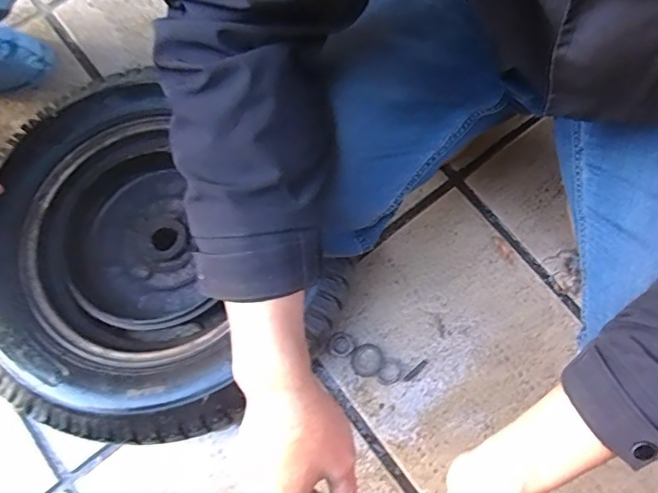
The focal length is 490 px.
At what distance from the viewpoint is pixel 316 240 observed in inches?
13.24

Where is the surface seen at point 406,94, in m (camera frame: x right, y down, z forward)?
(0.064, -0.123, 0.391)

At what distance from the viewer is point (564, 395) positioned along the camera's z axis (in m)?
0.329

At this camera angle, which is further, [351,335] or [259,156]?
[351,335]

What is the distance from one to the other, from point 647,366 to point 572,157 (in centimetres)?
23.3

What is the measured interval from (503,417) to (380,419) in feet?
0.536

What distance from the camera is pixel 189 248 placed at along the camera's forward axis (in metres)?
0.694

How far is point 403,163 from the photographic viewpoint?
1.337ft

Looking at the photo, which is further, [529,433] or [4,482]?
[4,482]

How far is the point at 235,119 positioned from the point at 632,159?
33.1 centimetres

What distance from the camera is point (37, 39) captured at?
850 mm

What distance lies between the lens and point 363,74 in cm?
37.6

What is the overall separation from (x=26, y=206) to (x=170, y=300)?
21.9 cm

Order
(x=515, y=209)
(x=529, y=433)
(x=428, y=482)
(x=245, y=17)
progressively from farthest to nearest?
(x=515, y=209)
(x=428, y=482)
(x=529, y=433)
(x=245, y=17)

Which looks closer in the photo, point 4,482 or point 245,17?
point 245,17

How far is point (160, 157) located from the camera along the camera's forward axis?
0.726 meters

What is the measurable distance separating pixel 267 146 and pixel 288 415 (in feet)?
0.563

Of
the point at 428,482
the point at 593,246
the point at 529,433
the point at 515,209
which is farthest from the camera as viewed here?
the point at 515,209

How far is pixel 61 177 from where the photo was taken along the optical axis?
2.332 ft

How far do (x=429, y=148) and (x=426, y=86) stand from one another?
0.167 feet

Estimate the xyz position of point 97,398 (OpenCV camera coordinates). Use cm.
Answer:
(-25.8, 17.3, 60.6)

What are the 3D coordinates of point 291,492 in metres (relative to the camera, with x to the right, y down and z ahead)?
(-0.023, 0.163, 0.333)

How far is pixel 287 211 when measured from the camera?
324 mm
